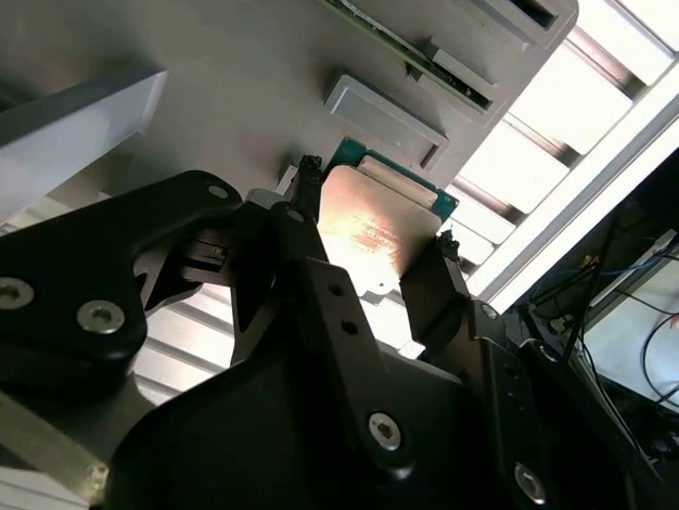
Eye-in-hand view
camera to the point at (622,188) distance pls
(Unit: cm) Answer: Estimated at 22.6 centimetres.
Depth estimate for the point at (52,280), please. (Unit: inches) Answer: Depth: 2.5 inches.
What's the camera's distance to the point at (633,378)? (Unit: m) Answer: Looks like 1.338 metres.
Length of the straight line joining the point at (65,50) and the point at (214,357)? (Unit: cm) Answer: Roughly 19.8 centimetres.
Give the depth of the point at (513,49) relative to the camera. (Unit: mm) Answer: It's about 183 millimetres away.
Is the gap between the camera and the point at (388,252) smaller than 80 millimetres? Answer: nope
